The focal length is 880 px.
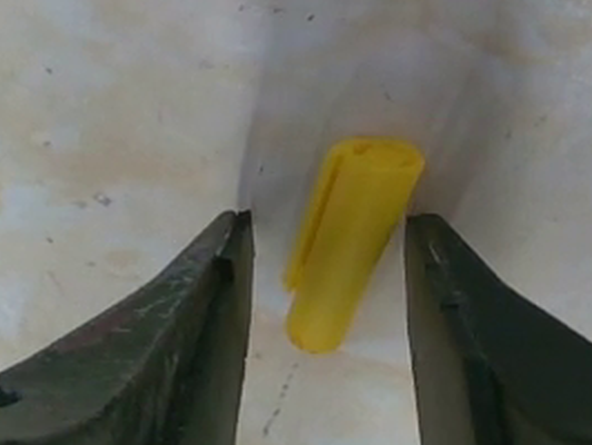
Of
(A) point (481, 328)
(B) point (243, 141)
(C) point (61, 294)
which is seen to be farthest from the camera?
(C) point (61, 294)

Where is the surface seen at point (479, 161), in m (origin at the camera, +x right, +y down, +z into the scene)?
(0.030, -0.010, 0.142)

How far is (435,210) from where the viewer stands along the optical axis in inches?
5.86

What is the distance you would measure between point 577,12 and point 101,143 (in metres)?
0.08

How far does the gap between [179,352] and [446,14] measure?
0.07 m

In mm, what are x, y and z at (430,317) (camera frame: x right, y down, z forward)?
(17, 12, 110)

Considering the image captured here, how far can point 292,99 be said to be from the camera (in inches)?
5.56

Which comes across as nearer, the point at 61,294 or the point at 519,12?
the point at 519,12

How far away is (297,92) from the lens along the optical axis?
0.461 ft

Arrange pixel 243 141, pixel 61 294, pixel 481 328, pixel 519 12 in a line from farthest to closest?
pixel 61 294, pixel 243 141, pixel 519 12, pixel 481 328

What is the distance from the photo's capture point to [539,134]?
13.8 cm

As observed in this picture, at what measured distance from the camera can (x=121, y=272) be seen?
0.17 metres

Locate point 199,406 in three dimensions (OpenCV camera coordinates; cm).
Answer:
(-1.0, 1.8, 9.3)

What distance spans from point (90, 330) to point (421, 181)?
0.223 feet

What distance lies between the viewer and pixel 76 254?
0.17 metres

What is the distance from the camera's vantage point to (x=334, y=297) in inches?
6.19

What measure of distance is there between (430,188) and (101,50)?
59 millimetres

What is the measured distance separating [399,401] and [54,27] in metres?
0.10

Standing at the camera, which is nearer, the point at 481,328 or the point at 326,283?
the point at 481,328

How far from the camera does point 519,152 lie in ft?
0.46

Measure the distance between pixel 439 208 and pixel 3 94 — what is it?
77mm

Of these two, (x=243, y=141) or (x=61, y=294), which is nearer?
(x=243, y=141)

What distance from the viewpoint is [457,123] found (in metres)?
0.14
